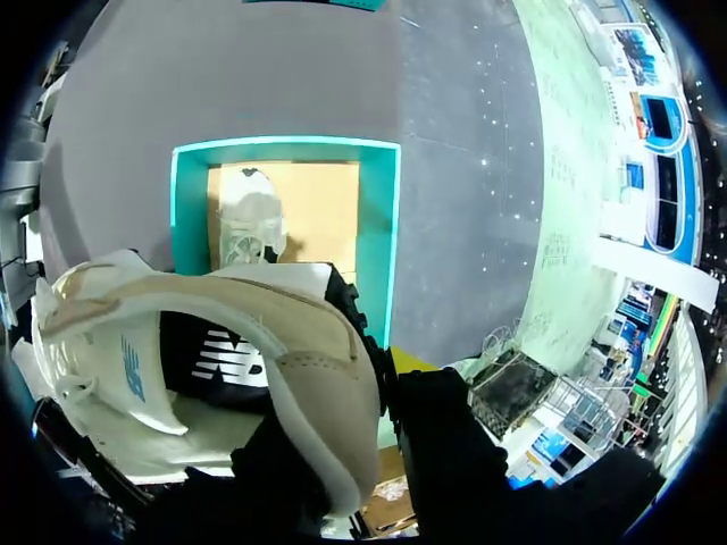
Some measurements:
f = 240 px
The distance between the camera and the spot at (x=448, y=69) comes out to 115.9 centimeters.
When the spot at (x=460, y=115) and the spot at (x=379, y=151) are compared by distance to the camera, the closer is the spot at (x=379, y=151).
Comparing how far the spot at (x=439, y=313) and the spot at (x=173, y=194) are from the camera, the nearer is the spot at (x=173, y=194).
From the viewpoint of this photo, the spot at (x=563, y=271) is 229.3 centimeters away.
